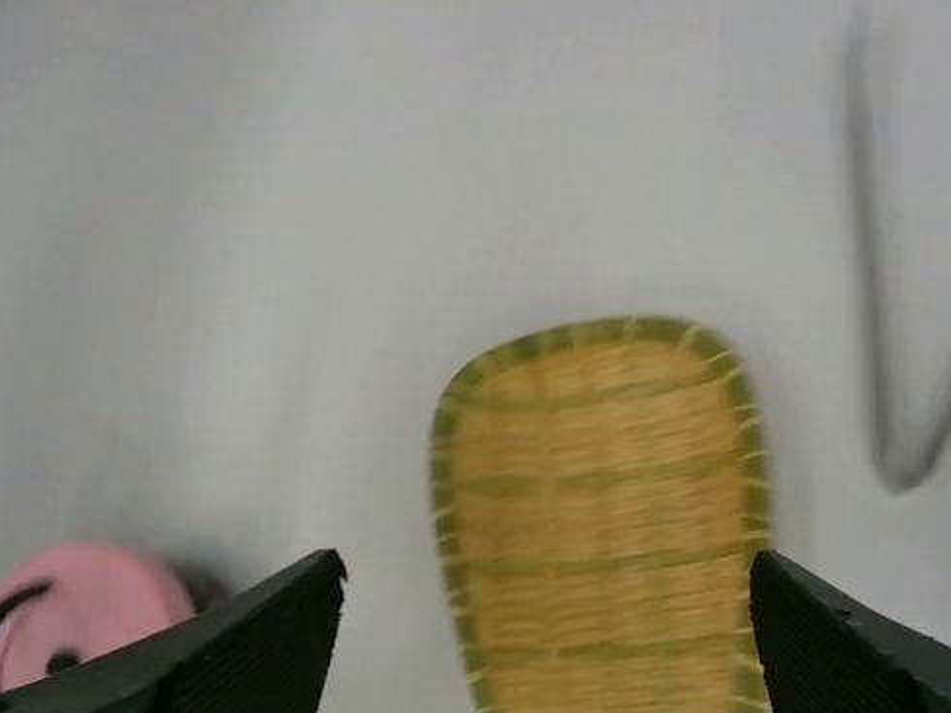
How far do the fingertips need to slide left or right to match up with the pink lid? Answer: left by 21.6 cm
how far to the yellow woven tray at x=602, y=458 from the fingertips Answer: 25.9 cm
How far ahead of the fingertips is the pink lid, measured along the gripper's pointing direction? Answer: 10.8 cm
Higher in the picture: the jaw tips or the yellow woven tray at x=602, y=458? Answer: the yellow woven tray at x=602, y=458
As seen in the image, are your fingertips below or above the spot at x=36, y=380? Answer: below
